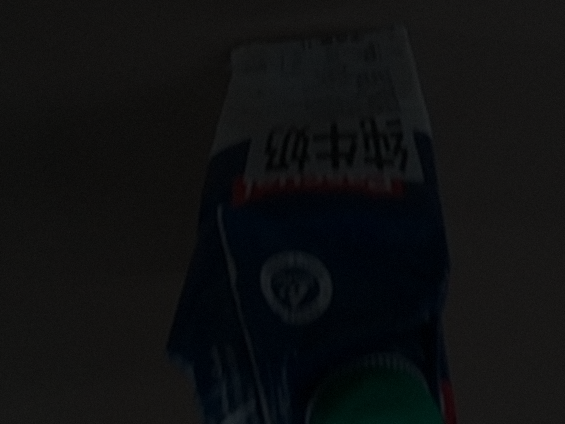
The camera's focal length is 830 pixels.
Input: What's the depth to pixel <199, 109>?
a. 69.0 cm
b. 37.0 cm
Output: b. 37.0 cm
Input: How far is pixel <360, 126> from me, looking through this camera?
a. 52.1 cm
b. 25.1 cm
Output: b. 25.1 cm
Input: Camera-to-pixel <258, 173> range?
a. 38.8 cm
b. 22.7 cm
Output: b. 22.7 cm
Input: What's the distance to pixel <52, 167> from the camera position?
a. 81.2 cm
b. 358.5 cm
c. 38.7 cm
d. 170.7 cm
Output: c. 38.7 cm
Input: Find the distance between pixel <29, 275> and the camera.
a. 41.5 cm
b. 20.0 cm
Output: a. 41.5 cm
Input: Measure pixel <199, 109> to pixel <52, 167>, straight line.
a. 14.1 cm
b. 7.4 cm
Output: b. 7.4 cm
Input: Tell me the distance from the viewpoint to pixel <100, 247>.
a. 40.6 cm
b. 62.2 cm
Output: a. 40.6 cm
